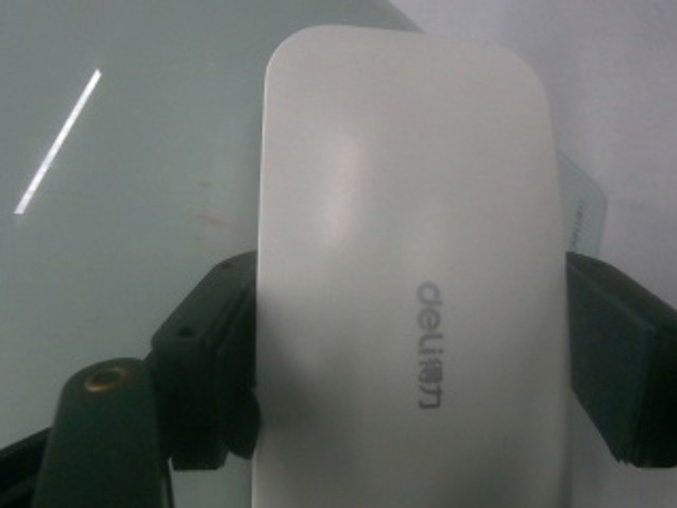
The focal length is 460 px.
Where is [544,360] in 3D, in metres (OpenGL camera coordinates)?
(0.037, -0.019, -0.081)

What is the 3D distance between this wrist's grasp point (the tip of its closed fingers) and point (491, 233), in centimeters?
3.4

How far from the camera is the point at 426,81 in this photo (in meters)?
0.088

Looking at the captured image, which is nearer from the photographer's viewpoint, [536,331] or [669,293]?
[536,331]

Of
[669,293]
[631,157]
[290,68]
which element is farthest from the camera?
[631,157]

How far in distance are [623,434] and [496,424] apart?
1.9 centimetres

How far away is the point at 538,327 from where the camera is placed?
3.22 inches

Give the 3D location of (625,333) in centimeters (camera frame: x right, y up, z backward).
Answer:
(4.4, -1.2, -6.8)

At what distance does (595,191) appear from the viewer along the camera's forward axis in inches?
7.01

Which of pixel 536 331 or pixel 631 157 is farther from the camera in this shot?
pixel 631 157

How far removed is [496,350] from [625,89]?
182mm

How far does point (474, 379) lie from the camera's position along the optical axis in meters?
0.078

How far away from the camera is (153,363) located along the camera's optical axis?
0.069 m

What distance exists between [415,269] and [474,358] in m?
0.019

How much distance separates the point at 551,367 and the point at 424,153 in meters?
0.046

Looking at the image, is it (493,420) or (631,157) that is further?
(631,157)

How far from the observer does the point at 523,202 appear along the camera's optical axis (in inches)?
3.37

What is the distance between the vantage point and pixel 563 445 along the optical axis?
8.2 centimetres

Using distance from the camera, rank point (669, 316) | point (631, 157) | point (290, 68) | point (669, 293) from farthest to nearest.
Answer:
point (631, 157)
point (669, 293)
point (290, 68)
point (669, 316)

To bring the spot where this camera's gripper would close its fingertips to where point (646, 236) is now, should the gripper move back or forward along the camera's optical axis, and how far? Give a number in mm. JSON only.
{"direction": "forward", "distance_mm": 54}

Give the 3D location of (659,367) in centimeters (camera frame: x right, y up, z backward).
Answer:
(4.5, -1.6, -6.2)

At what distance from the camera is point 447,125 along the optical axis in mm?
87

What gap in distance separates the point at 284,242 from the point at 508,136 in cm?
4.8

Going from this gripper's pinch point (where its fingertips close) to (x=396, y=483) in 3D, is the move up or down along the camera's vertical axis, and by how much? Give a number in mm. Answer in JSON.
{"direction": "down", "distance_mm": 30}

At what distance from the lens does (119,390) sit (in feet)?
0.212

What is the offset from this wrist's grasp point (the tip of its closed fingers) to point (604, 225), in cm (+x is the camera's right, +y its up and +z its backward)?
(9.1, 1.9, -6.6)
